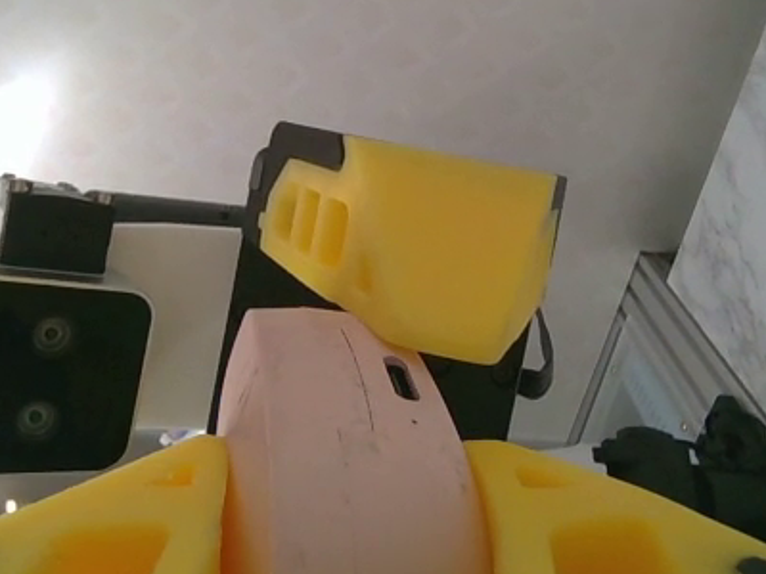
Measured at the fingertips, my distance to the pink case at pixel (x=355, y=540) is 2.0 cm.
